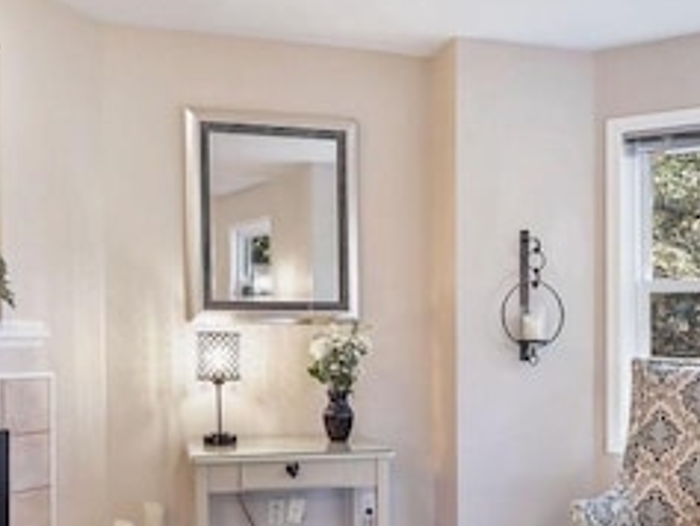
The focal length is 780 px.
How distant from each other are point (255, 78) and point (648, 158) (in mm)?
1759

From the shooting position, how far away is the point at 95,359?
310 centimetres

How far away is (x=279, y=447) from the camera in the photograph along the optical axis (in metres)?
3.10

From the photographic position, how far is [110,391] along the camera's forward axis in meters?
3.13

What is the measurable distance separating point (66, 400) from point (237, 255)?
3.01ft

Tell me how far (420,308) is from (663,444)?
45.7 inches

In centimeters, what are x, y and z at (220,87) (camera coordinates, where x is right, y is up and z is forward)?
(-57, 74, 340)

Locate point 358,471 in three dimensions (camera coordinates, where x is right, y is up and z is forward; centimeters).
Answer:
(3, -85, 308)

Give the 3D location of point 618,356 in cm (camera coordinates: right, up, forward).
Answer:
(117, -42, 342)

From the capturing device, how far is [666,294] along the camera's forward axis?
3.44 metres

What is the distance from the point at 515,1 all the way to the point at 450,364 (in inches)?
57.8

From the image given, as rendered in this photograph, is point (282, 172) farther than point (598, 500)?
Yes

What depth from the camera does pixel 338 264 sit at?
344cm

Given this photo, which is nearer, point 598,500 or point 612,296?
point 598,500

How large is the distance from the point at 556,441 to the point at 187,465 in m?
1.60

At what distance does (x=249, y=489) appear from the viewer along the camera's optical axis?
2971mm

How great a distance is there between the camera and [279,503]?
3252 millimetres

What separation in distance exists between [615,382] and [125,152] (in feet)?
7.63

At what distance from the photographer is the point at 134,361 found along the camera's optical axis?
3178 mm

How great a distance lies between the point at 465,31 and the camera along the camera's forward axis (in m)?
3.35
